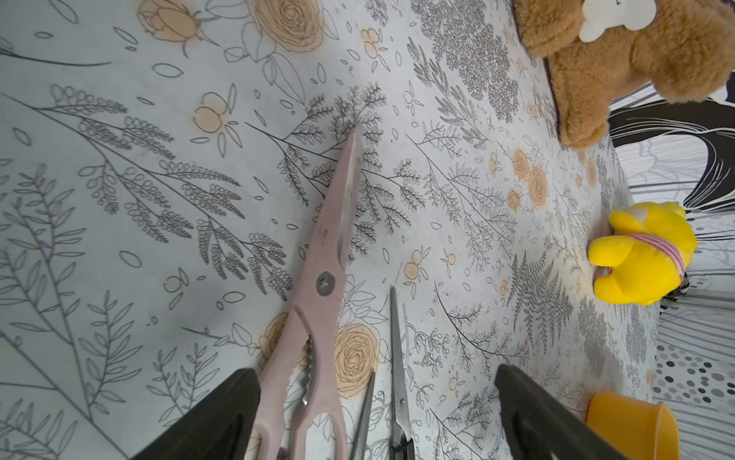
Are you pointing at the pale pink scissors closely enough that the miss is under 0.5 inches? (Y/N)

N.

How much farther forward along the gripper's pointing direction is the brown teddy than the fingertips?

9.7 inches.

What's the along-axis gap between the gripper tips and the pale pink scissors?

1.7 inches.

